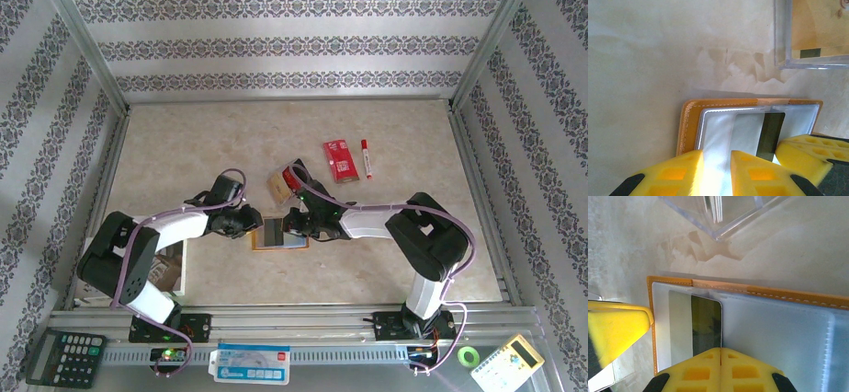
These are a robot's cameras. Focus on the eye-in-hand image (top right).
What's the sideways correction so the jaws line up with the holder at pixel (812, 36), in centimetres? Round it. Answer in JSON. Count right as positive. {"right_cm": 6}
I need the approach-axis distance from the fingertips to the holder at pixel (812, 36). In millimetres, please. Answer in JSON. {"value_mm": 46}
